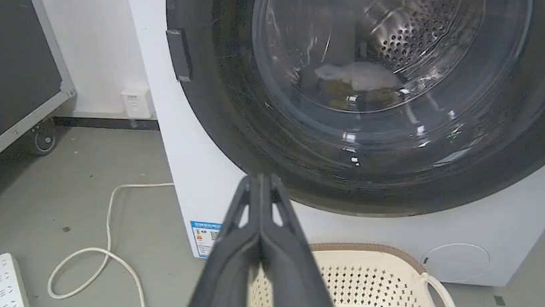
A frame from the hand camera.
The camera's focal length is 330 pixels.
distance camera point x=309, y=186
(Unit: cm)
47.5

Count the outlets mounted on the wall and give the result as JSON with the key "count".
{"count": 1}

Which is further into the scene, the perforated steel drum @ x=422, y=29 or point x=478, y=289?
point x=478, y=289

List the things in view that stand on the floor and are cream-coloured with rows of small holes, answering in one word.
Basket

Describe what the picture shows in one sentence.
A dark gripper points toward a white front-loading washing machine with a round dark-rimmed door, with a cream basket on the grey floor in front of it and a white cable to the left.

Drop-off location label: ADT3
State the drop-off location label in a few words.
Location ADT3

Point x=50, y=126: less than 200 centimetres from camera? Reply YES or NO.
YES

